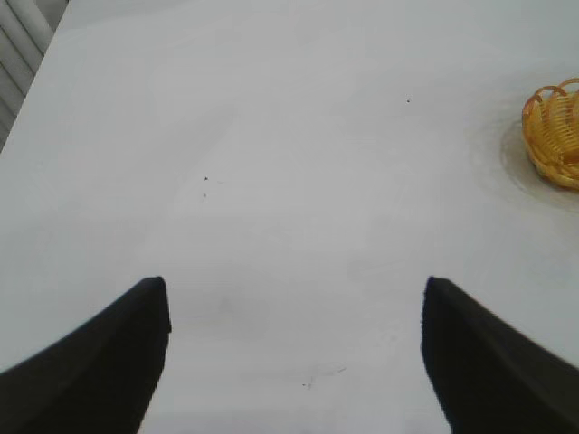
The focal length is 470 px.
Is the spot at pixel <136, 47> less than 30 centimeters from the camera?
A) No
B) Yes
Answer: A) No
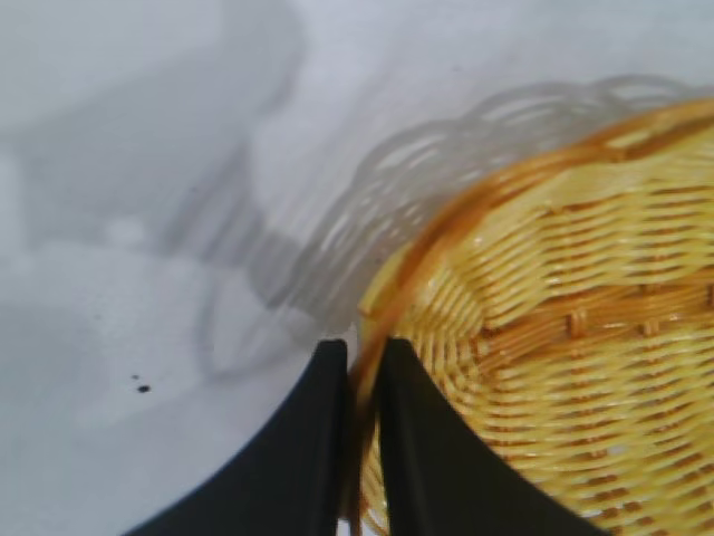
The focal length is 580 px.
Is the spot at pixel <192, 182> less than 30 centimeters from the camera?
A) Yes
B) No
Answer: A) Yes
